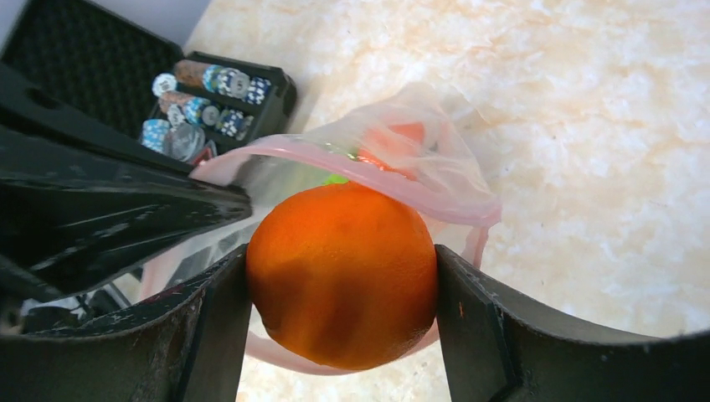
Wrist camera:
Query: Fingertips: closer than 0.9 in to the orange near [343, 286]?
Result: no
